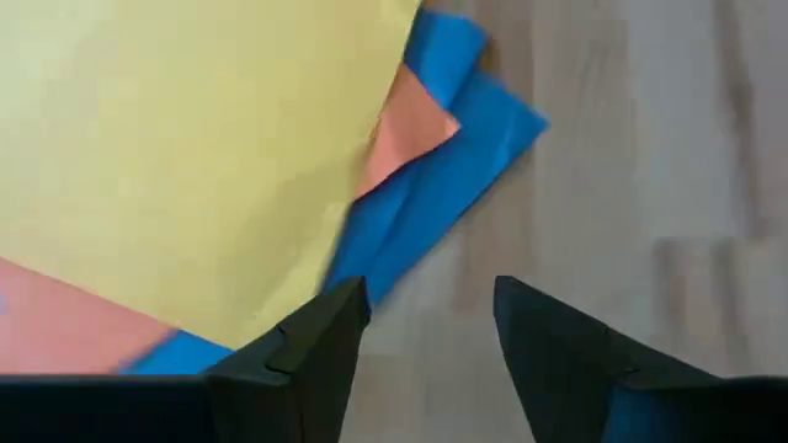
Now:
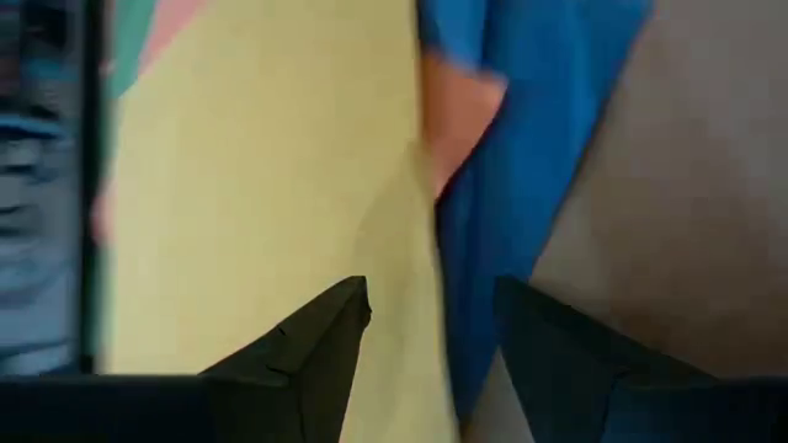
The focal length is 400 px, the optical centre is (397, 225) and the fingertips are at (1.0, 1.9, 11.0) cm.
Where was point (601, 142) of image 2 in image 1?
[494, 194]
